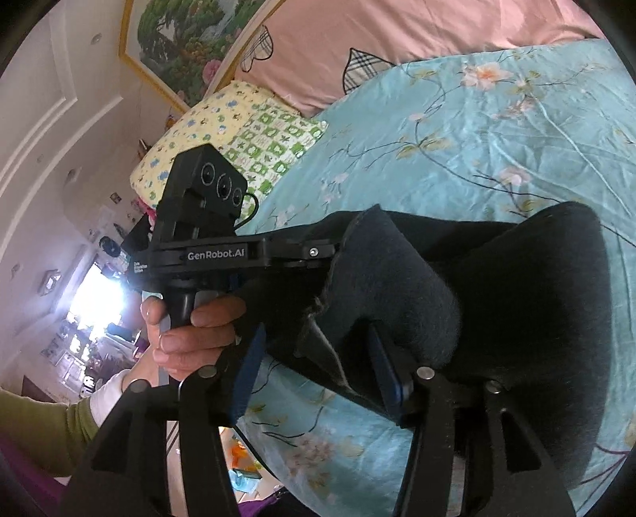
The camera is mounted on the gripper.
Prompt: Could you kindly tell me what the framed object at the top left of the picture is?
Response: It is a framed picture showing green trees or foliage.

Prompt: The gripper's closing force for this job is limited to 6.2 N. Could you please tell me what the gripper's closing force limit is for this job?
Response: The closing force limit is 6.2 N.

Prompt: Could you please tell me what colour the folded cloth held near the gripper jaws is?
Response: The cloth is black or very dark grey.

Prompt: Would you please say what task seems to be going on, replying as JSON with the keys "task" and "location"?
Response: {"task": "handling or folding a piece of fabric with hand-held grippers", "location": "on a bed"}

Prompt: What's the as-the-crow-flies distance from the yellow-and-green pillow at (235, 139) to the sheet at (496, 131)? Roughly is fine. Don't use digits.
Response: Sixty-three centimetres.

